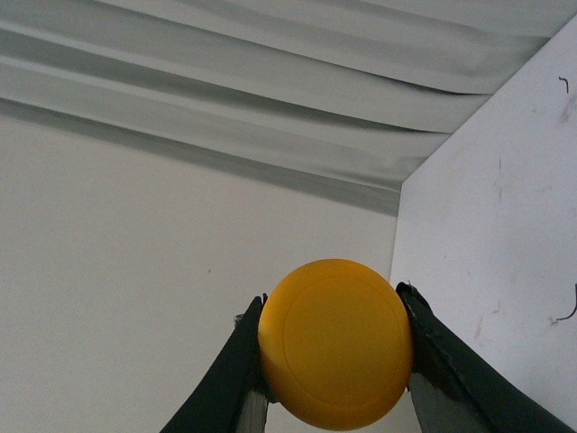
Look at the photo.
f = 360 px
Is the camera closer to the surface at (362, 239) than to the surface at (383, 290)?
no

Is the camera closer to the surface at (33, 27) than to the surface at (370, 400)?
no

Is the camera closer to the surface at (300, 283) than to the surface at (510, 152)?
yes

